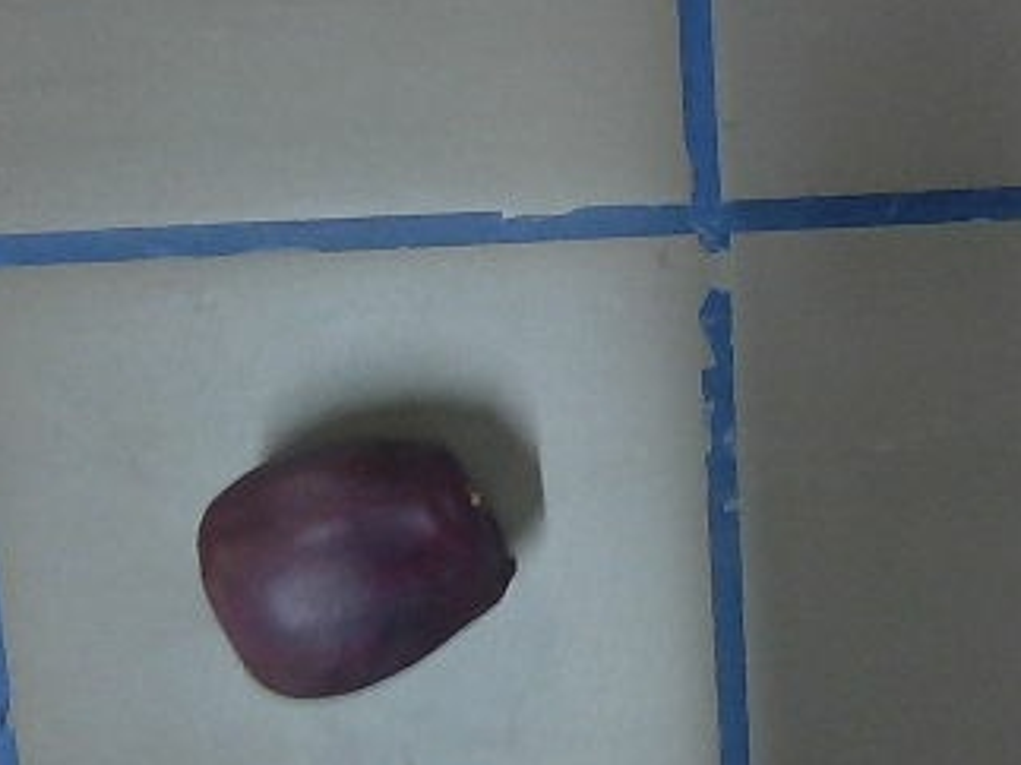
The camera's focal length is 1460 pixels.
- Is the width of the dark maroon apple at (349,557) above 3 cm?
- yes
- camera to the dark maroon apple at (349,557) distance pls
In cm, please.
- 39.8 cm
